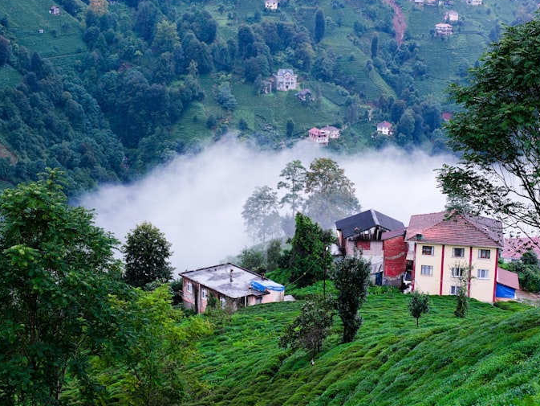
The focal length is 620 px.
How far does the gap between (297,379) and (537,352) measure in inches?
570

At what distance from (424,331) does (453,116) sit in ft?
37.3

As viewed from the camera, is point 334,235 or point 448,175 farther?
point 334,235

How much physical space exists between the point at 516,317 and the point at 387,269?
34.8 meters

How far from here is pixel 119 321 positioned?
21.0 meters

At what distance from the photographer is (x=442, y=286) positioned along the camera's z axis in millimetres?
51530

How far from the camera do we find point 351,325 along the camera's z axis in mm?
31904

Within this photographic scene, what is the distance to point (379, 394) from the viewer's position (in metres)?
20.1

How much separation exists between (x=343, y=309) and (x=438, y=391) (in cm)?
1466

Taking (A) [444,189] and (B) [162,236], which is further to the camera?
(B) [162,236]

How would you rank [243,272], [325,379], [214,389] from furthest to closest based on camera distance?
[243,272]
[214,389]
[325,379]

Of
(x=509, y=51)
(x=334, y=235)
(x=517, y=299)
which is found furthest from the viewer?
(x=334, y=235)

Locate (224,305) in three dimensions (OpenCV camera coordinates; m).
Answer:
(-3.97, 9.01, 54.37)

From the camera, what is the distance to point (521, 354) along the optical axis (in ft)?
54.9

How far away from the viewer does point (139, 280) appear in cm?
6265

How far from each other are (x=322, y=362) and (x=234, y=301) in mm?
25865

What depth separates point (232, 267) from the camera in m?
66.1

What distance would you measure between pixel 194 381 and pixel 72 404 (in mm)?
10084

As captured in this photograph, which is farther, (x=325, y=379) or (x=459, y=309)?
(x=459, y=309)

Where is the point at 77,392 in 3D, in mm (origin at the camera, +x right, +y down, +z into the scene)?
(-9452, 9333, 31012)

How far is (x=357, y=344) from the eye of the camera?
100ft

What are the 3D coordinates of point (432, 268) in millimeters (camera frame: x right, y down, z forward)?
(13705, 5504, 51375)

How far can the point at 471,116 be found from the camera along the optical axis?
64.6ft
